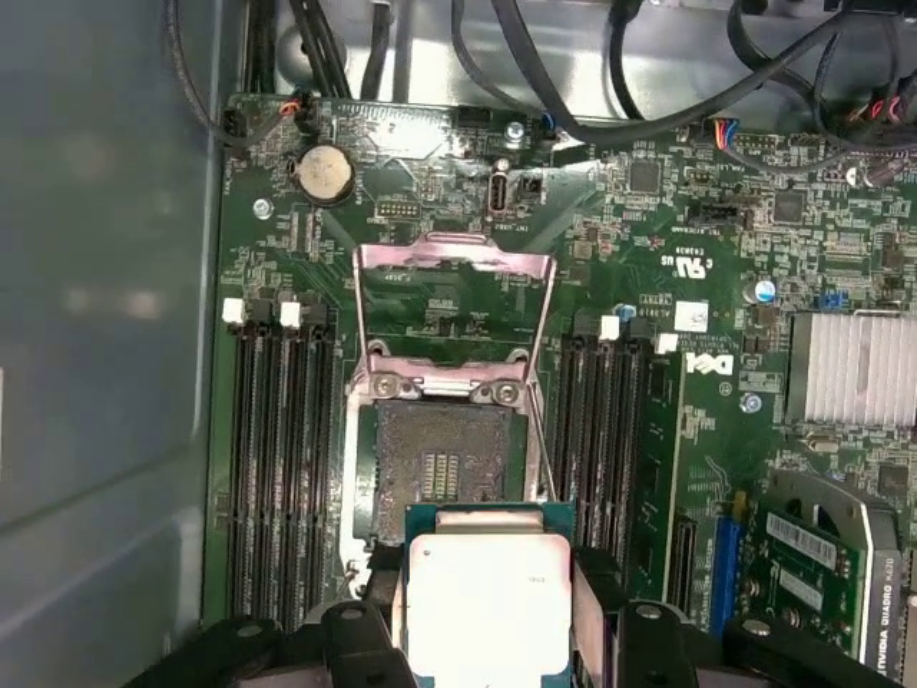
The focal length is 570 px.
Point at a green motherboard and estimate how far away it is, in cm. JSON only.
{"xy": [685, 257], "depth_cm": 22.3}
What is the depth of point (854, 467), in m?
0.227
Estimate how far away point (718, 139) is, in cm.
20.4
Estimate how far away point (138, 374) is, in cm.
17.1
